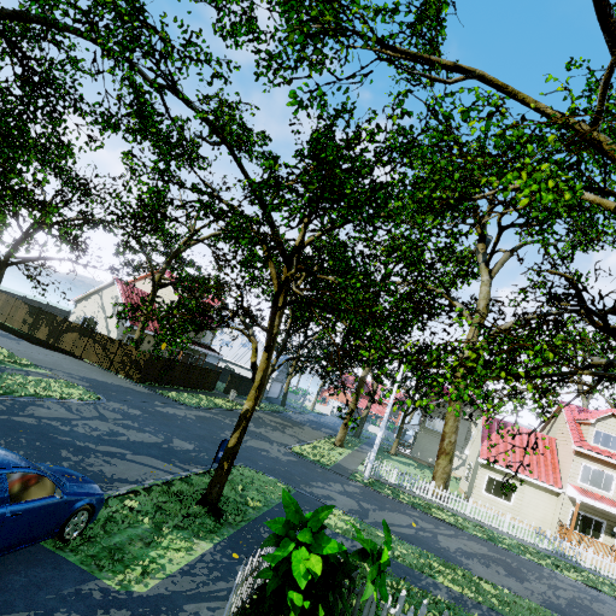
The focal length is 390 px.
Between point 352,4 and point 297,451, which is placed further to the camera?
point 297,451

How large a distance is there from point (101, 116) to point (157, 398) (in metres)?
17.4

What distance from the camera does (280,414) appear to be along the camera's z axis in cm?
4194

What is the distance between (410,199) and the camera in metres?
5.98

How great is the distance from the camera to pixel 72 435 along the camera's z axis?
39.5ft

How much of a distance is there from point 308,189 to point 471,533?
21.0 m

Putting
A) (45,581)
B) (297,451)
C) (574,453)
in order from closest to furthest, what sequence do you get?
(45,581), (297,451), (574,453)

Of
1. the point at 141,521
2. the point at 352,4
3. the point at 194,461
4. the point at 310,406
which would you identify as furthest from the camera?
the point at 310,406

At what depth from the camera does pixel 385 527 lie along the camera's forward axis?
6.45 metres

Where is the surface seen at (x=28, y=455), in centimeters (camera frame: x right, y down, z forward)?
(-713, 376, 957)

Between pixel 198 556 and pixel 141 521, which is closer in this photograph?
pixel 198 556

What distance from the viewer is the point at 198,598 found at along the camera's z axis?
642cm

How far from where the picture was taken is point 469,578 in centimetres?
1269

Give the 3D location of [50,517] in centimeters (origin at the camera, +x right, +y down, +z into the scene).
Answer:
(-426, 347, 618)

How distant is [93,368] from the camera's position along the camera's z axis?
25.9 metres

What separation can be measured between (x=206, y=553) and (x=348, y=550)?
16.0 ft

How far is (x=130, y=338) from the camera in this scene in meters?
33.2

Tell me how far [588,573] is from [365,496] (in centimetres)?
1256

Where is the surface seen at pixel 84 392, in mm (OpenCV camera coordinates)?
(-10619, 4045, 18003)

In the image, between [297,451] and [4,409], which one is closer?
[4,409]

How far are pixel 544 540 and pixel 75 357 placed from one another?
32495mm

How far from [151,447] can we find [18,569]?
331 inches

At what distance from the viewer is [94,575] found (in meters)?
6.07
